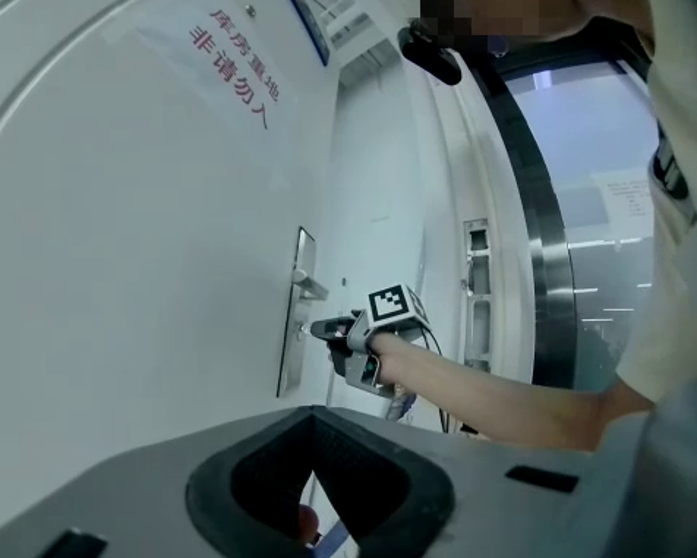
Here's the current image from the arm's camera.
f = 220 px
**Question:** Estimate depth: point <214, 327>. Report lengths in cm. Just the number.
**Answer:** 22

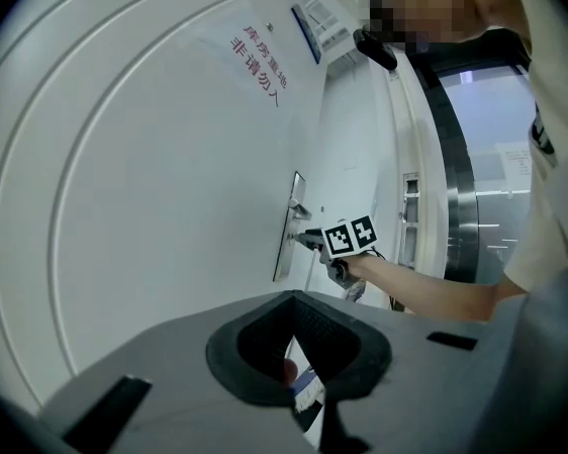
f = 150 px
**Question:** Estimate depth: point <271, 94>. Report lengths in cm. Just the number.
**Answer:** 29

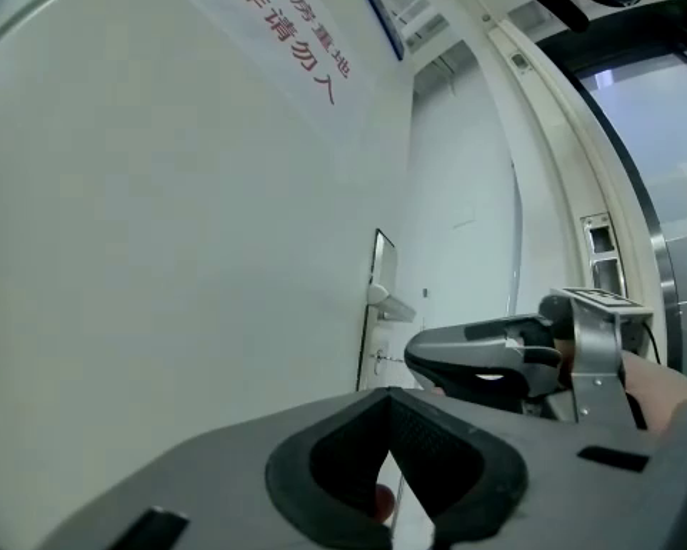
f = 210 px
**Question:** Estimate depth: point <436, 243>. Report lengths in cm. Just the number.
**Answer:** 76

